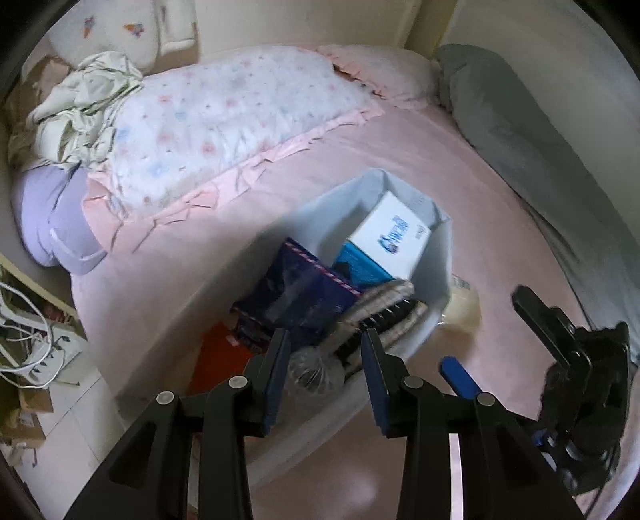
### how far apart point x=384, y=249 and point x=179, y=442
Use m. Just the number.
0.190

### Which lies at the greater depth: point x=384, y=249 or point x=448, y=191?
point x=448, y=191

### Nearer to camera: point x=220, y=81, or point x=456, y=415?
point x=456, y=415

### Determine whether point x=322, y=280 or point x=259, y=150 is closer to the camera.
point x=322, y=280

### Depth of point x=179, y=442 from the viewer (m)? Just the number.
0.052

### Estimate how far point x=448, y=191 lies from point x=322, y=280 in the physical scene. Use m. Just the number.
0.384

